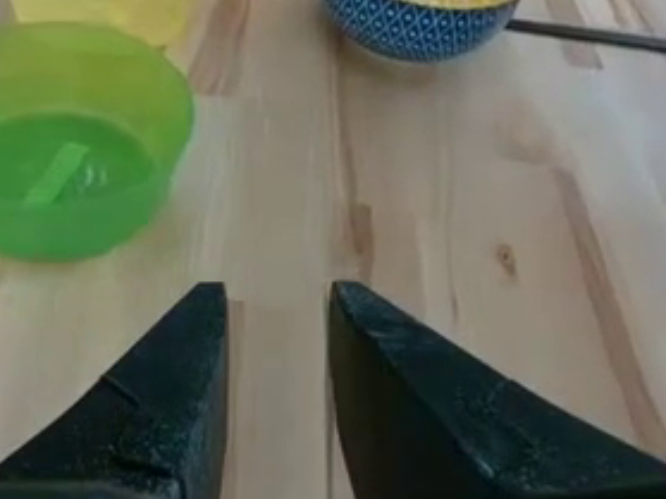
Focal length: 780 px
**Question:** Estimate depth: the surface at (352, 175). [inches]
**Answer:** 15.0 inches

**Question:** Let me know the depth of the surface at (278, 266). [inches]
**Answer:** 13.2 inches

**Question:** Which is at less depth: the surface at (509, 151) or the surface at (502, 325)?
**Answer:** The surface at (502, 325)

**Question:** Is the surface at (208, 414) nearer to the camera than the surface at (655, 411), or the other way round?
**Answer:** The surface at (208, 414)

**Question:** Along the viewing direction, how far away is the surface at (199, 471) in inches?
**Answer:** 2.5 inches

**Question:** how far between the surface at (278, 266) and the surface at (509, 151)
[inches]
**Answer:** 6.1 inches

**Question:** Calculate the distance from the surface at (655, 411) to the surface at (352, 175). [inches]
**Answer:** 6.3 inches

